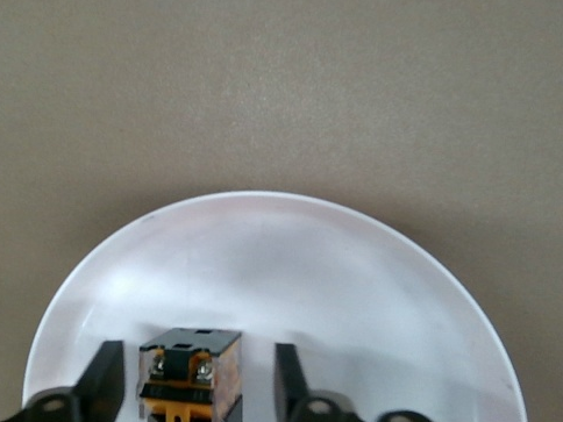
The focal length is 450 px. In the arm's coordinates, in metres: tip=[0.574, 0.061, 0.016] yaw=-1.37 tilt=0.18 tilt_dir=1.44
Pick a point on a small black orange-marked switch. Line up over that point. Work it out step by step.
Small black orange-marked switch: at (191, 388)
Where the gripper would land: (201, 367)
Error right in the picture ≈ 0.001 m
Error up in the picture ≈ 0.001 m
Picture right, in the arm's axes = (cos(yaw), sin(yaw)) = (cos(-1.37), sin(-1.37)) = (0.199, -0.980)
Picture up, in the arm's axes = (-sin(yaw), cos(yaw)) = (0.980, 0.199)
Move = error right × picture right + error up × picture up = 0.001 × (0.199, -0.980) + 0.001 × (0.980, 0.199) = (0.001, -0.001) m
Target = tip + move = (0.574, 0.061) + (0.001, -0.001) = (0.575, 0.060) m
Distance to move = √(0.001² + (-0.001)²) = 0.001 m
Lined up before the move (within 0.02 m)? 0.001 < 0.02, so yes
